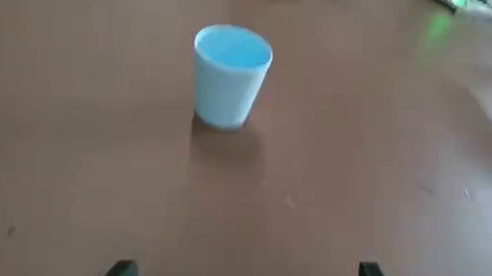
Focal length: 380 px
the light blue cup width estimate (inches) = 2.7
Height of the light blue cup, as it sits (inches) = 3.1
